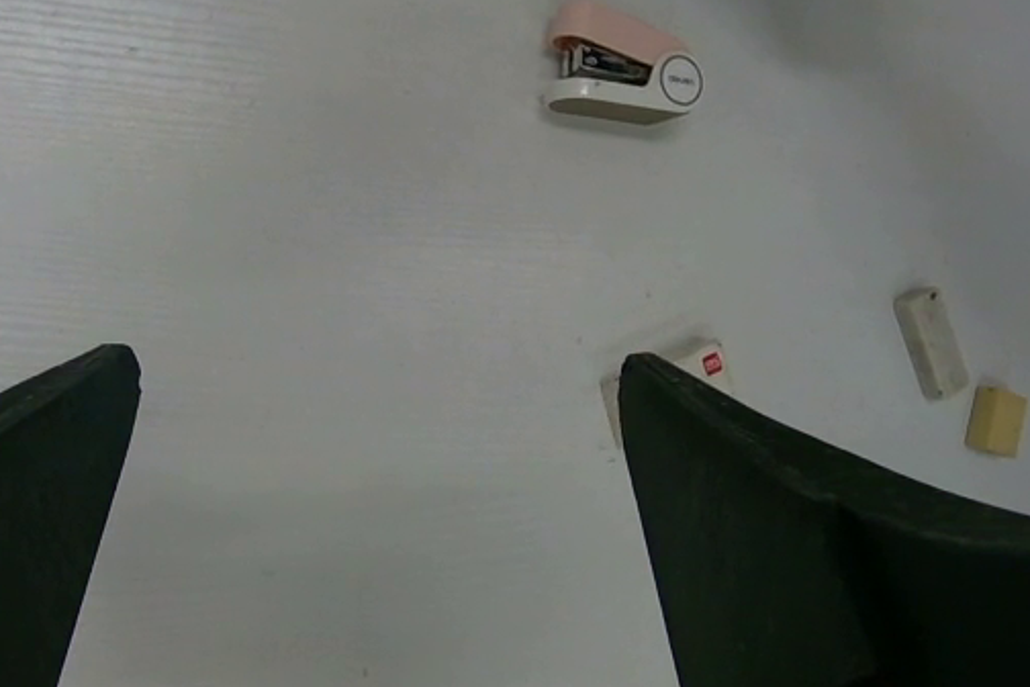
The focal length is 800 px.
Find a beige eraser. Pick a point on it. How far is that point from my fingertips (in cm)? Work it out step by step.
Where the fingertips would meet: at (373, 364), depth ~ 14.9 cm
Beige eraser: at (998, 414), depth ~ 40.4 cm
Forward = object depth - fingertip depth = 40.4 - 14.9 = 25.5 cm
Right of the fingertips ~ 31.0 cm
Down from the fingertips ~ 5.5 cm
Total distance = sqrt(forward**2 + right**2 + down**2) = sqrt(25.5**2 + 31.0**2 + 5.5**2) = 40.5 cm
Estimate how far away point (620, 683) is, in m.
0.341
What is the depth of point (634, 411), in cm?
14.0
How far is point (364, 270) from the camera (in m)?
0.308
